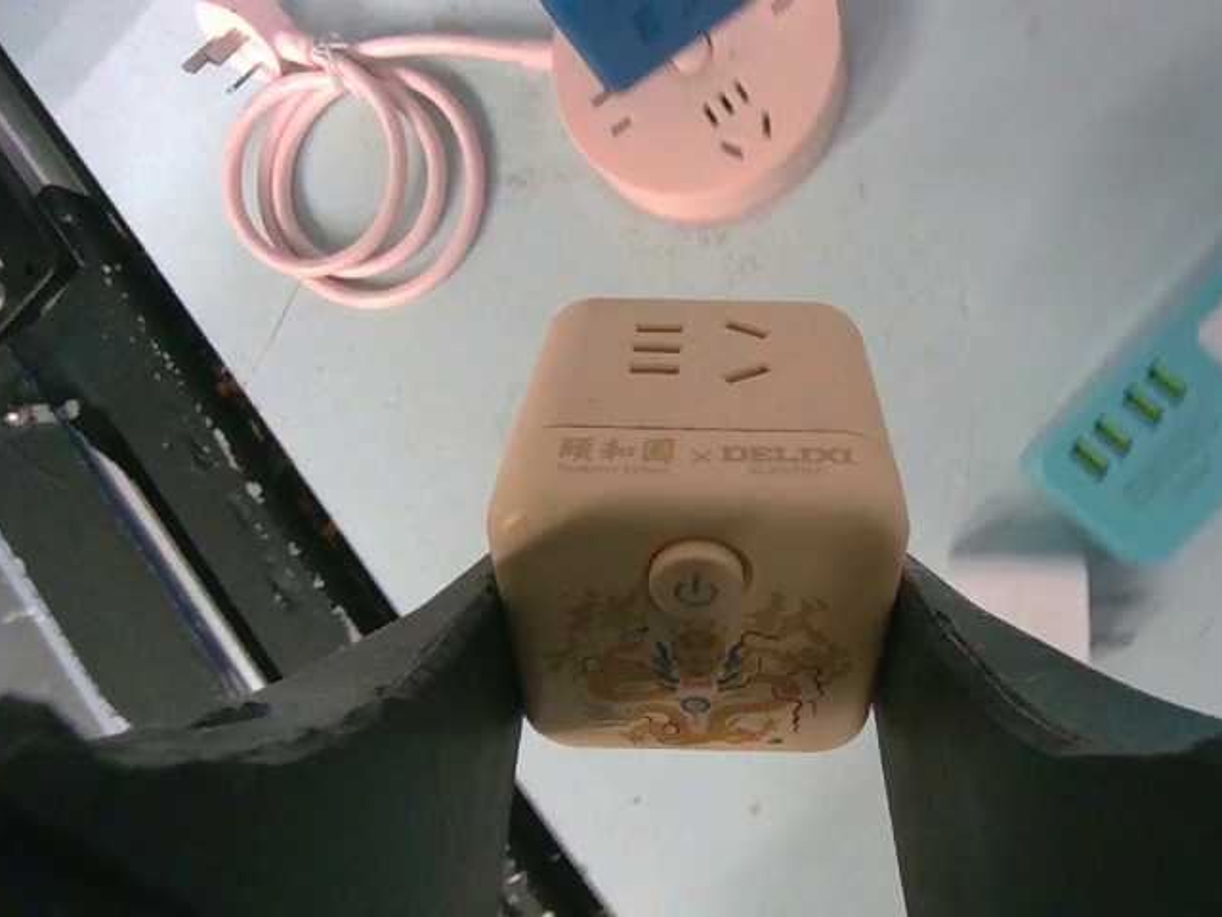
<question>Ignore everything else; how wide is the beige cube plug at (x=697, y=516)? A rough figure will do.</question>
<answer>~5 centimetres</answer>
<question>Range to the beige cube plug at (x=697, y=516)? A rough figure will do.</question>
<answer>~10 centimetres</answer>
